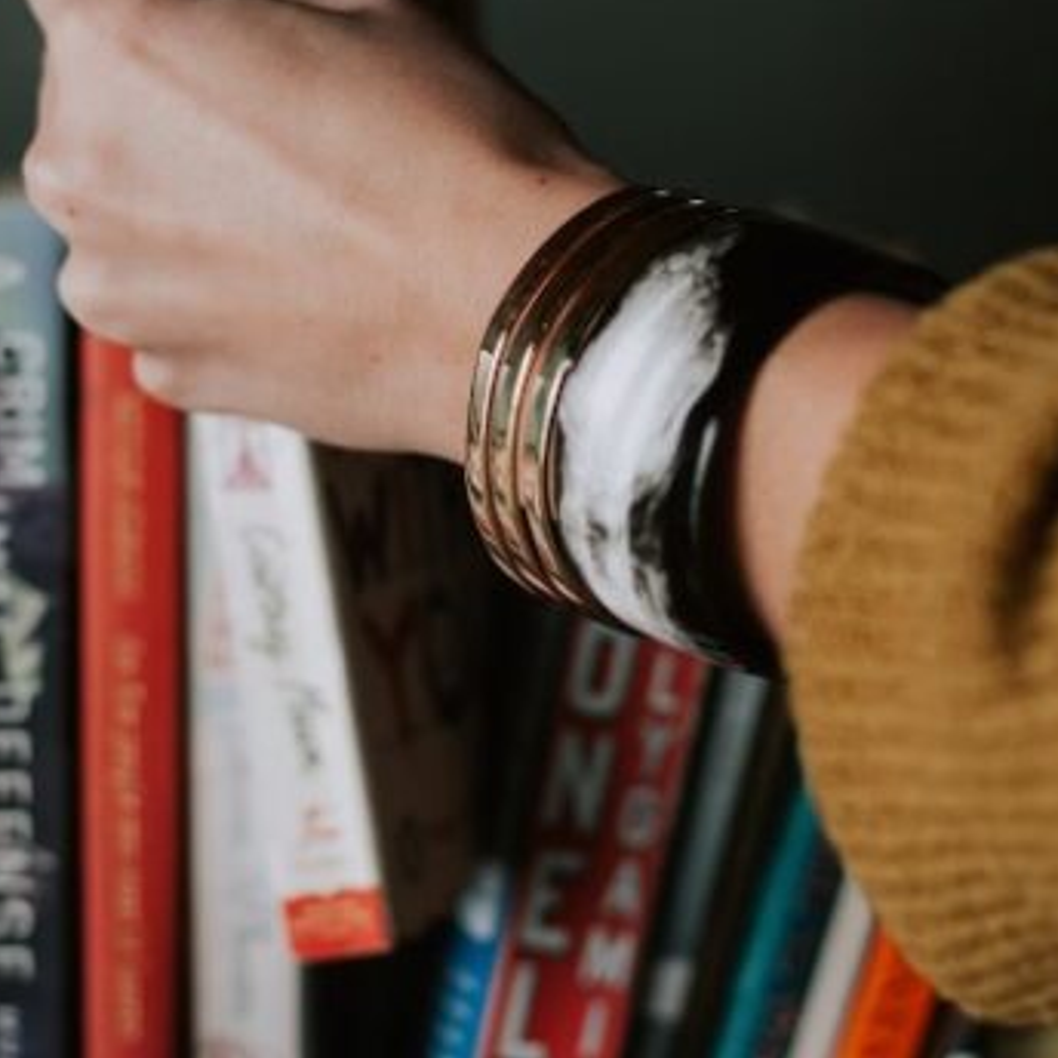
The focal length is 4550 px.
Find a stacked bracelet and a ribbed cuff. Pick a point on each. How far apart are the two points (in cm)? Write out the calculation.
Stacked bracelet: pixel (644, 401), depth ≈ 69.6 cm
Ribbed cuff: pixel (1053, 653), depth ≈ 63.6 cm
Offset across the image ≈ 6.7 cm
Depth offset = 69.6 - 63.6 = 6.0 cm
Distance = √(offset across the image² + depth offset²) = √(6.7² + 6.0²) = 9.0 cm
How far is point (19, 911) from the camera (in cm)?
92.5
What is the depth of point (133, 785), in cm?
92.3
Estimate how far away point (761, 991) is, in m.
0.955
